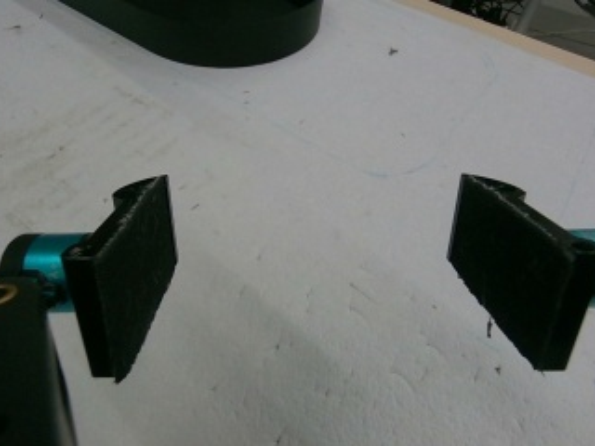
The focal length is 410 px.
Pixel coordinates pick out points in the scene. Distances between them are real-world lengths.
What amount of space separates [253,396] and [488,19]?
6.579 ft

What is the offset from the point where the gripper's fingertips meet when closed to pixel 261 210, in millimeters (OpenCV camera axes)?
(-22, -12, 85)

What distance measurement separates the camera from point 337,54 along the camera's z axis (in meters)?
0.29

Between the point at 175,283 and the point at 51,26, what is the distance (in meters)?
0.25

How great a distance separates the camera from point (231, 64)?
0.27 m

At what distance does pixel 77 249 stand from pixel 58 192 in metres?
0.15

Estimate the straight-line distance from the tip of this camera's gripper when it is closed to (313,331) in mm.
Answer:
61

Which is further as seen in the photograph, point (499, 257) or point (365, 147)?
point (365, 147)

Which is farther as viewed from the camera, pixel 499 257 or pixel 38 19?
pixel 38 19

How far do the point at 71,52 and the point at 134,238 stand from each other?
0.820ft

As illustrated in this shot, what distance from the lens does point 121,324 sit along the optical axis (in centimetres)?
7.9

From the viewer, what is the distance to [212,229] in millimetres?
188

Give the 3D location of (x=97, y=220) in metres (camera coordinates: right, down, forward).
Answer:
(-0.094, -0.001, 0.185)

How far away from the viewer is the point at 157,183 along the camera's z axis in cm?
10.0

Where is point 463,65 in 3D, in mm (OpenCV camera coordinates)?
(121, -114, 298)

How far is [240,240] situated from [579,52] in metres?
2.00

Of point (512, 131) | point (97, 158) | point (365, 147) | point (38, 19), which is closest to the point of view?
point (97, 158)

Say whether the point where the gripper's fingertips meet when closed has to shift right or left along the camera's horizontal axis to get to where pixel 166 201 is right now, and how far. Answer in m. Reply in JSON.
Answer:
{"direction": "left", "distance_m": 0.039}

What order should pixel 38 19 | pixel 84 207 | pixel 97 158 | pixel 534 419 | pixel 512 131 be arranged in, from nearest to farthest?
pixel 534 419 < pixel 84 207 < pixel 97 158 < pixel 512 131 < pixel 38 19

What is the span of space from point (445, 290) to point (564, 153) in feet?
0.44

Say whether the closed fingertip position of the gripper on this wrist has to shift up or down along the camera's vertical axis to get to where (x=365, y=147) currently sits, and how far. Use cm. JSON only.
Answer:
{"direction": "up", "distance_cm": 4.9}

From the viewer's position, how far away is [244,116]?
242mm

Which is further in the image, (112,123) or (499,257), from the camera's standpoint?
(112,123)

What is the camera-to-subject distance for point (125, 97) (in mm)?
244

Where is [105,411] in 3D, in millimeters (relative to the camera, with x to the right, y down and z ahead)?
(-66, 65, 136)

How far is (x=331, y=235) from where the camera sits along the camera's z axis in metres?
0.19

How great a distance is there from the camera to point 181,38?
0.26 m
